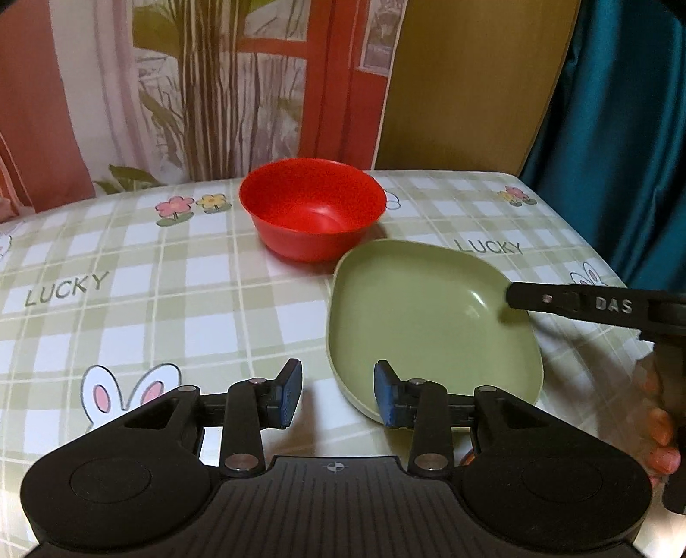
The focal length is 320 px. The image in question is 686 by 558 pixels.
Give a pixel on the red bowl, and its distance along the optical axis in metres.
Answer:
(312, 207), 0.299 metres

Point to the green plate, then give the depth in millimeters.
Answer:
(428, 317), 216 millimeters

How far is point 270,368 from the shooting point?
7.56 inches

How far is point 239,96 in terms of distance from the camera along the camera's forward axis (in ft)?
1.013

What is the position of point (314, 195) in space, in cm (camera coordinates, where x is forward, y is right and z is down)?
(29.5, -2.6, -7.8)

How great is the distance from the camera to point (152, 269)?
232 mm

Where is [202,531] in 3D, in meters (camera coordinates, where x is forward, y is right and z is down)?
(0.037, -0.023, 0.041)

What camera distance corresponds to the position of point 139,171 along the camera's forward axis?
0.335 metres

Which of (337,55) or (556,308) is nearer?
(556,308)

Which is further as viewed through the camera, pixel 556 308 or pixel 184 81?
pixel 184 81

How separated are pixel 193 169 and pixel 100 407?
1.032ft

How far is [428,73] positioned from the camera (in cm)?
34.8

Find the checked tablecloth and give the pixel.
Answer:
(126, 301)

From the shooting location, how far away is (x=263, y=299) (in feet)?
0.761

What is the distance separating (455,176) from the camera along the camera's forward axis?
43.8 cm

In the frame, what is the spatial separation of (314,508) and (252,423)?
0.032 m

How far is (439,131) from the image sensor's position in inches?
16.54

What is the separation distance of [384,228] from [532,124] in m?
0.382

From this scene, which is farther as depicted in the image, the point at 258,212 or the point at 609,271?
the point at 609,271

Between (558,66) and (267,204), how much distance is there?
1.704 ft
